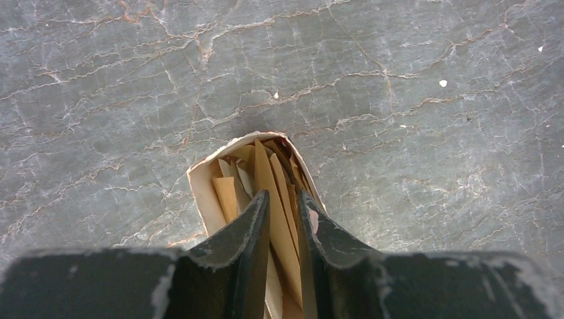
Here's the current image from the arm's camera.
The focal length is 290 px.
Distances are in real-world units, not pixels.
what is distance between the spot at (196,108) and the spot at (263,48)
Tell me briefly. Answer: 3.3 in or so.
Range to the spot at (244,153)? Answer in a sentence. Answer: I'd estimate 7.7 in.
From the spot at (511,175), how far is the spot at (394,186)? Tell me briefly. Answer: Somewhere around 4.6 in.
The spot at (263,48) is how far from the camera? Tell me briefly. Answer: Roughly 10.3 in from the viewpoint.
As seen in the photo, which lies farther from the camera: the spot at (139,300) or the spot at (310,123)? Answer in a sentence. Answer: The spot at (310,123) lies farther out.
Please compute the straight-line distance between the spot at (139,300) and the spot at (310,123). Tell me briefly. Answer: Close to 9.7 in.
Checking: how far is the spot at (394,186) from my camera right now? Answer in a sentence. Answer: Its depth is about 10.9 in.
